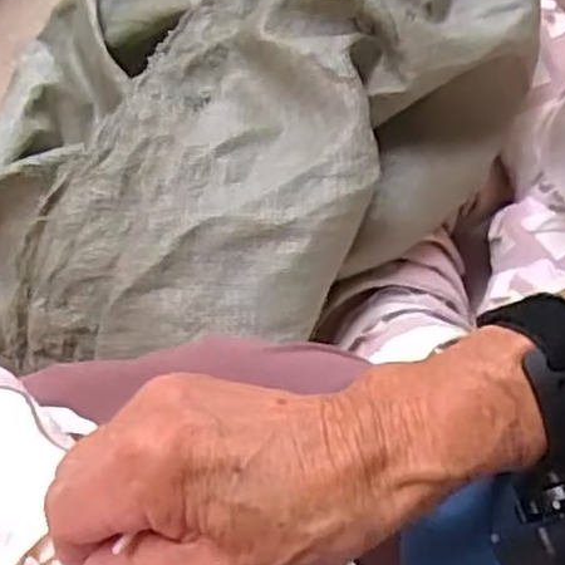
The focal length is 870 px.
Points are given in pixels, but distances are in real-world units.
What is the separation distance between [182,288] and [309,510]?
0.368 metres

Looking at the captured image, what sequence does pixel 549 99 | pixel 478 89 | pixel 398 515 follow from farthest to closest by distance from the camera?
pixel 549 99
pixel 478 89
pixel 398 515

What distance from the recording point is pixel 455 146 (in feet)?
2.433

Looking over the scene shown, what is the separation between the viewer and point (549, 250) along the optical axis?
729mm

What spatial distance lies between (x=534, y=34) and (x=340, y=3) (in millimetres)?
163

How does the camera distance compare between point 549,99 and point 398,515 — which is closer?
point 398,515

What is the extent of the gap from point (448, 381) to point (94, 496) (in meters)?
0.113

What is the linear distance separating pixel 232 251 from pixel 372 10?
0.224 metres

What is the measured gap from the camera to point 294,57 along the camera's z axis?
656 millimetres

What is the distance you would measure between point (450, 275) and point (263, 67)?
23.4 centimetres

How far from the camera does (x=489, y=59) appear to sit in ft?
2.246

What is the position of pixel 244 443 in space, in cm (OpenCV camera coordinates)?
(-1.2, 4.8, 26.1)

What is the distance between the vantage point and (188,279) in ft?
2.003

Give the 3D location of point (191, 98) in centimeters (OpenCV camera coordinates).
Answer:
(-7.6, -15.3, 71.7)

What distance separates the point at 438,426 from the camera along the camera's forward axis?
26.7 centimetres

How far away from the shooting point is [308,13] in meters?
0.682

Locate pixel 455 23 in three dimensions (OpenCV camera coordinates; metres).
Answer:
(0.134, -0.205, 0.705)

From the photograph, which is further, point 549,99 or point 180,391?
point 549,99

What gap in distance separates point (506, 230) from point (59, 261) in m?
0.382

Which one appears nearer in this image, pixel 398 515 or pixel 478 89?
pixel 398 515

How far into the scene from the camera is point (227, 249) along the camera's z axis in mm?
608

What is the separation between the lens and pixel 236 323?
0.605m

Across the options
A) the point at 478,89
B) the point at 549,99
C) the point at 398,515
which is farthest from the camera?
the point at 549,99
